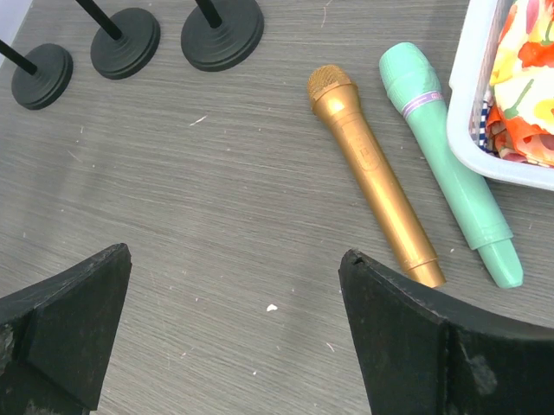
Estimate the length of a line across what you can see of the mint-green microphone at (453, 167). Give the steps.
Real size: about 23.3 cm
Edges: (393, 46), (513, 286)
Size in pixels = sqrt((513 - 393)^2 + (286 - 46)^2) = 268 px
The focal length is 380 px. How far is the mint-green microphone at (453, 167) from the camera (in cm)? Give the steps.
Depth = focal length * real size / size in pixels = 380 * 23.3 / 268 = 33.0 cm
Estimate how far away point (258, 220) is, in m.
0.40
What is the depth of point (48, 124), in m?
0.56
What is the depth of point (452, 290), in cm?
31.6
